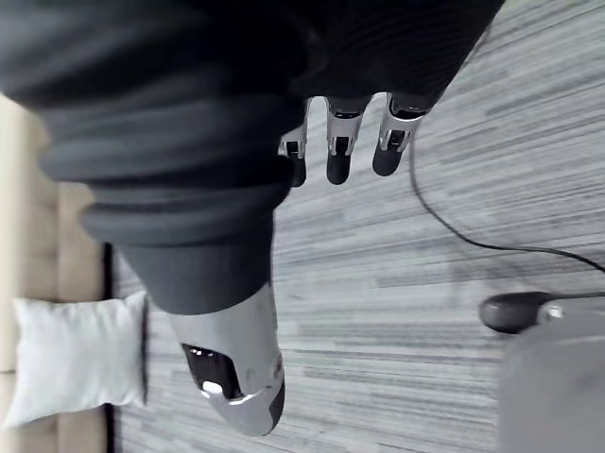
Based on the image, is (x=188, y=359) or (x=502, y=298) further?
(x=502, y=298)

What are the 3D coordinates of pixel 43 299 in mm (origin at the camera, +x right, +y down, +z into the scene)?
(-972, 238, 1091)

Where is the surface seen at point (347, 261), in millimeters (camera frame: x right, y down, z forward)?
(121, 56, 660)

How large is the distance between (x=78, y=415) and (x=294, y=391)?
0.839 m

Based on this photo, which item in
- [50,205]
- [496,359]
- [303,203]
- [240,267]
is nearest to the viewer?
[240,267]

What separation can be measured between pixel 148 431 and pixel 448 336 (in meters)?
0.982

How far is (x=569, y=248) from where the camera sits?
1.536ft

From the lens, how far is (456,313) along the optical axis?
21.26 inches

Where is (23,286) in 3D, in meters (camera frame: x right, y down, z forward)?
(-1.012, 0.181, 1.049)

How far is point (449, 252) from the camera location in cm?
55.7

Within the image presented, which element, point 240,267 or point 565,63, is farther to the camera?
point 565,63

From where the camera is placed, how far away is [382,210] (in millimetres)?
634

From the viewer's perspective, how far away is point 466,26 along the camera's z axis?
65 mm

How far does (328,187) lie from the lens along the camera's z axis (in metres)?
0.712

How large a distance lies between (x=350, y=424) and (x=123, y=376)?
868 millimetres

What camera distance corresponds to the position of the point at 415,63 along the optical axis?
7.0 centimetres

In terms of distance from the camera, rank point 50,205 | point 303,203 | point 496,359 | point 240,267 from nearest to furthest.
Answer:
point 240,267 → point 496,359 → point 303,203 → point 50,205

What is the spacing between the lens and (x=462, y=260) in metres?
0.545

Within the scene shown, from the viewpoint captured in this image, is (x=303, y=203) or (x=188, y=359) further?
(x=303, y=203)

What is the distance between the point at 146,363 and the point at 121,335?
181mm

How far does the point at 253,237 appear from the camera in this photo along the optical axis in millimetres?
65

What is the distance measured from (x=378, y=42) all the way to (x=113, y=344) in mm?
1288

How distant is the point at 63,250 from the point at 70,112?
148.5cm
